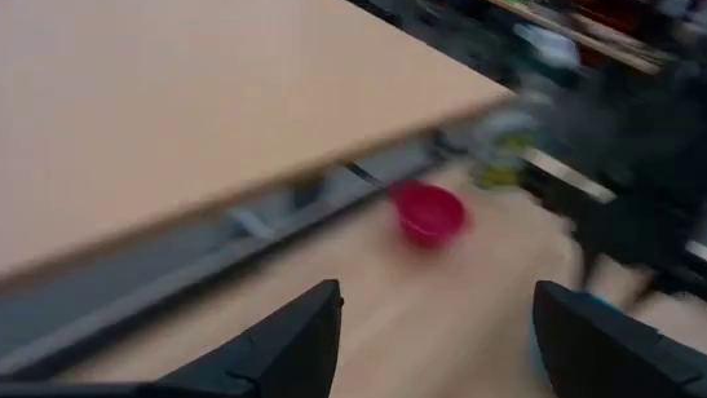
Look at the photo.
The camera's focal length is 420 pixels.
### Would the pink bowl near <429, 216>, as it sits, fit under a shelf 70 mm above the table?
yes

